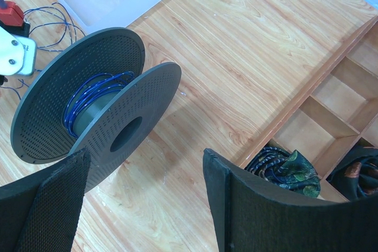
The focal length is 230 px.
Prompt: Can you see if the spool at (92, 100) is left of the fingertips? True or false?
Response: True.

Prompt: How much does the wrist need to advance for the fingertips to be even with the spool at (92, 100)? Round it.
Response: Roughly 9 cm.

